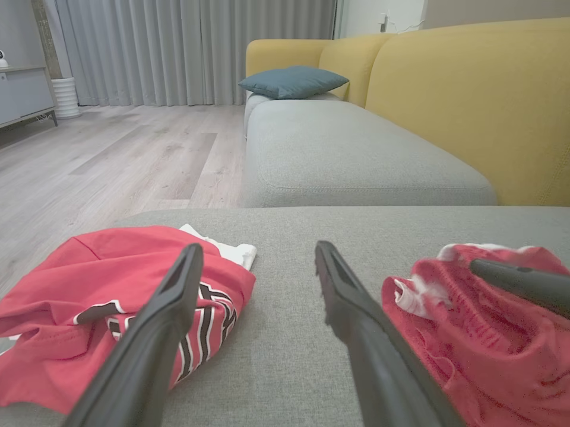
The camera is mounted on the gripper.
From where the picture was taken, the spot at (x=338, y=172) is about sixty-five centimetres away.
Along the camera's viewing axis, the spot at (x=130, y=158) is one hundred seventy-three centimetres out.
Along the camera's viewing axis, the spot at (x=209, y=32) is three hundred twenty-one centimetres out.
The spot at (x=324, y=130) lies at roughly ninety centimetres from the camera.
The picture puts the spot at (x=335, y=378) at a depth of twenty-one centimetres.
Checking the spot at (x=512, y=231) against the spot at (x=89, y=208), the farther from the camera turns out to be the spot at (x=89, y=208).
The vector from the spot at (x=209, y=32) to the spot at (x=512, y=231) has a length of three hundred sixty-five centimetres.
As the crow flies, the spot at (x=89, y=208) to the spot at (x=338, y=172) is one hundred eight centimetres.
